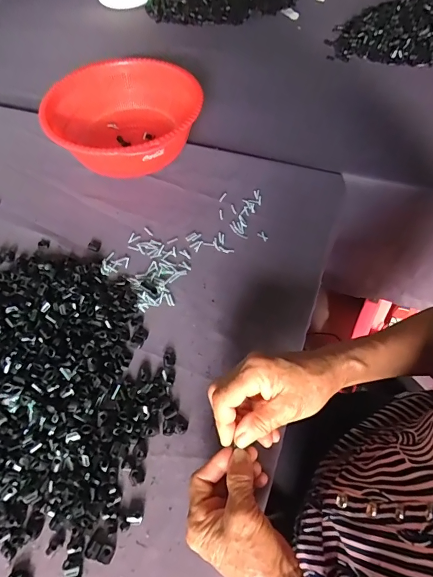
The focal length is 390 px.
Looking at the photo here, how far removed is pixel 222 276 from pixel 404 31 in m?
0.723

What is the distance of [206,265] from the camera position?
524 mm

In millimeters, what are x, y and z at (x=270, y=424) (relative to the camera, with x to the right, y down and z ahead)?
(45, 114, 328)

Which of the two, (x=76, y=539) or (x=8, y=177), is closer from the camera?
(x=76, y=539)

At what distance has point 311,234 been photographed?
52.6 cm

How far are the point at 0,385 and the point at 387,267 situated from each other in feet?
2.141

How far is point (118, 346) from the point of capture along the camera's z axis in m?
0.450

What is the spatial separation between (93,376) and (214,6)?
94.1 centimetres

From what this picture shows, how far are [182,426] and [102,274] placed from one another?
22.3 centimetres

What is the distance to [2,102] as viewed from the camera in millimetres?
770

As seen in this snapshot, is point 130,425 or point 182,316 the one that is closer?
point 130,425

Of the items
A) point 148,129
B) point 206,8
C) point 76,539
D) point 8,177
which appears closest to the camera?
point 76,539

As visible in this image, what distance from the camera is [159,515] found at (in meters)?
0.364

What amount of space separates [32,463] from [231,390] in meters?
0.209

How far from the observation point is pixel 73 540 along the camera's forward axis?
0.350 meters

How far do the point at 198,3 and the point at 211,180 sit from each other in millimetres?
632

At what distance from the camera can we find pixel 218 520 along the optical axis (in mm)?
303

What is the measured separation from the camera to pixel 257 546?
28.3 centimetres

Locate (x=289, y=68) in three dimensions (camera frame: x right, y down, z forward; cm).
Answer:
(16.2, -49.0, 87.1)

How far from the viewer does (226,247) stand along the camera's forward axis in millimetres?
538

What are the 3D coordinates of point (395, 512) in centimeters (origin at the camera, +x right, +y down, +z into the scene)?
(13.2, 16.5, 28.9)

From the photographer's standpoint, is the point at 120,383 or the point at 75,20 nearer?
the point at 120,383

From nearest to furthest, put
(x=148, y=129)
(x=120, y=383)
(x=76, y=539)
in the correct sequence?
(x=76, y=539) < (x=120, y=383) < (x=148, y=129)
